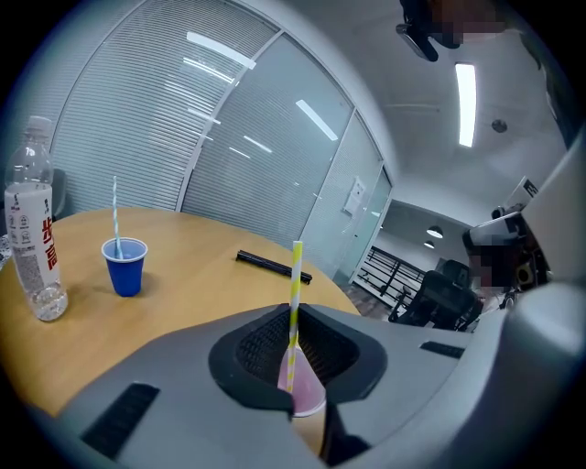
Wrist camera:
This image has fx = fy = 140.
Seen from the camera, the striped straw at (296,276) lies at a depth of ten centimetres.
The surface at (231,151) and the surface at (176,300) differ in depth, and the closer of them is the surface at (176,300).
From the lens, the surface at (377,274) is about two hundred ninety centimetres away.
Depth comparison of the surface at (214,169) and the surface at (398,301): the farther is the surface at (398,301).
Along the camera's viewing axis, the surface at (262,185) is one hundred centimetres out.
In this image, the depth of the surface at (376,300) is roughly two hundred fifty-five centimetres.
